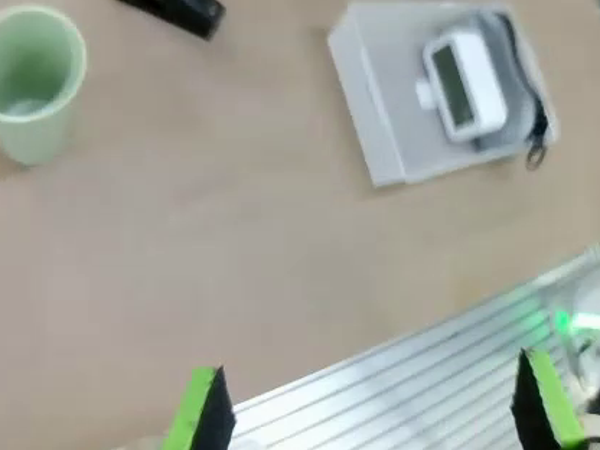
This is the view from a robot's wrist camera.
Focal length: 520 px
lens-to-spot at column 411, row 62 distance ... 0.668 m
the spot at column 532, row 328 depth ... 0.887 m
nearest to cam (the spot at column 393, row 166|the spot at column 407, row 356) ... the spot at column 393, row 166
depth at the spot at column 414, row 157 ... 0.642 m
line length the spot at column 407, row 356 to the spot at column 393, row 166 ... 0.339 m
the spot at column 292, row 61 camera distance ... 0.592 m
